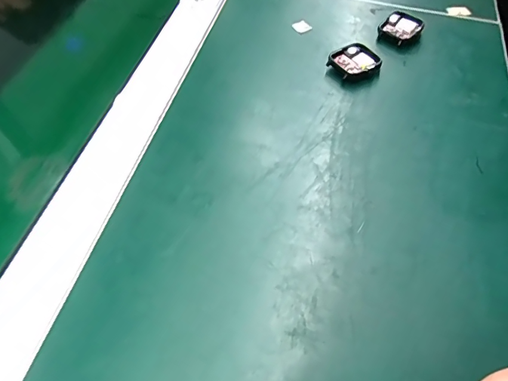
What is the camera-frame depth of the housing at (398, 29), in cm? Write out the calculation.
Edge pixels: (380, 24), (419, 38)
Real size parallel to the image plane ≈ 4.3 cm
Size in the image = √((419 − 380)² + (38 − 24)²) = 41 px
Focal length ≈ 400 px
Distance from the camera = focal length × real size ÷ size in the image = 400 × 4.3 ÷ 41 = 42.0 cm
